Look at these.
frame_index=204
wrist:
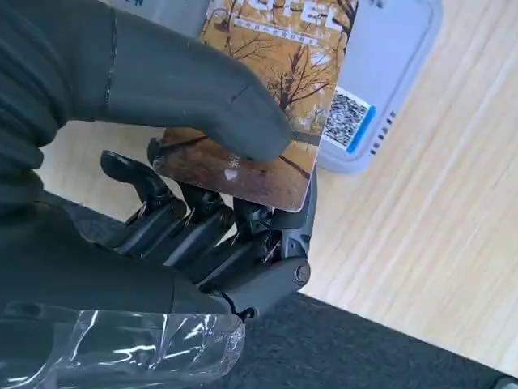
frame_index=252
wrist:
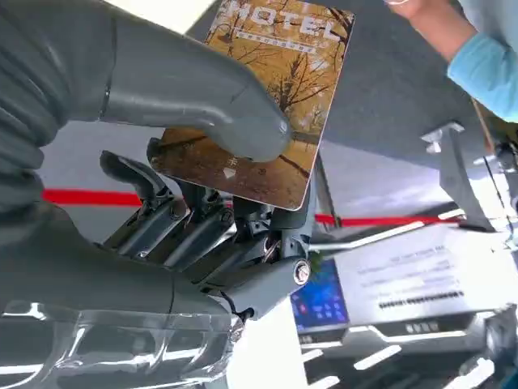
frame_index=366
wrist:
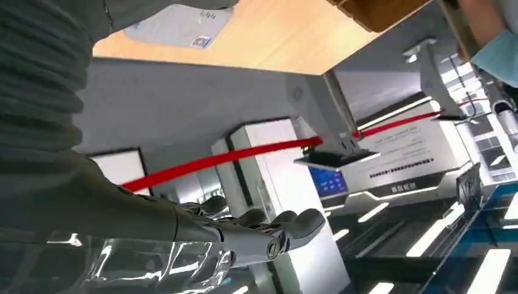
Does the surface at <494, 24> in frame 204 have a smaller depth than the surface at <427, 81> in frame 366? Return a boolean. True
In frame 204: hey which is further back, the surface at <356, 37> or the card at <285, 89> The surface at <356, 37>
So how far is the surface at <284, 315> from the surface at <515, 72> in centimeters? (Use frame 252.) 300 centimetres
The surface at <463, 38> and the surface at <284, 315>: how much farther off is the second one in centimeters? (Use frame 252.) 267 centimetres
